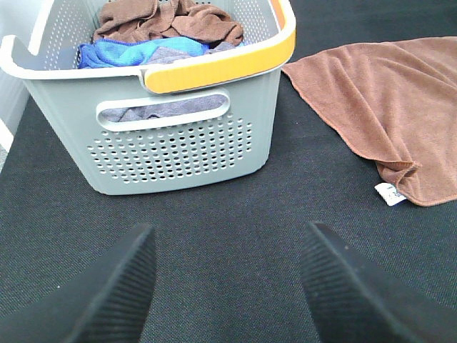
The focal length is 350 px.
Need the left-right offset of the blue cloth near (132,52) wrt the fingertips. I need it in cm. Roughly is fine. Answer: Estimate: 12 centimeters left.
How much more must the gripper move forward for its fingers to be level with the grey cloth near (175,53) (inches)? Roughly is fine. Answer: 15 inches ahead.
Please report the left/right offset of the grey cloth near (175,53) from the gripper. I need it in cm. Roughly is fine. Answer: It comes to 6 centimeters left.
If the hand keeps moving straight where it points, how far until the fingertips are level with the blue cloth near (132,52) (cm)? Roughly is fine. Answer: 38 centimeters from the fingertips.
